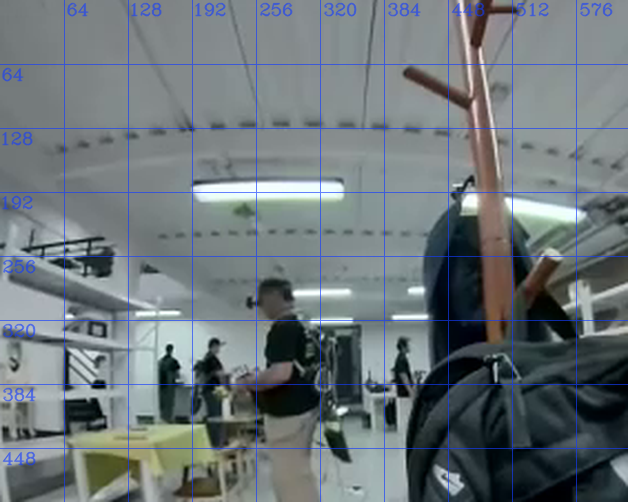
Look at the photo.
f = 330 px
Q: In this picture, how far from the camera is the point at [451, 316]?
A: 0.33 m
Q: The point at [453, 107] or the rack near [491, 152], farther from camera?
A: the point at [453, 107]
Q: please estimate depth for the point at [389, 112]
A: 2.45 m
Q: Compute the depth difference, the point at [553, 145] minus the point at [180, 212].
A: -1.60 m
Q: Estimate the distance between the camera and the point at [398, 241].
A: 4.42 m
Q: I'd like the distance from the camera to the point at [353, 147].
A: 2.64 m
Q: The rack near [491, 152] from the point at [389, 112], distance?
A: 2.30 m
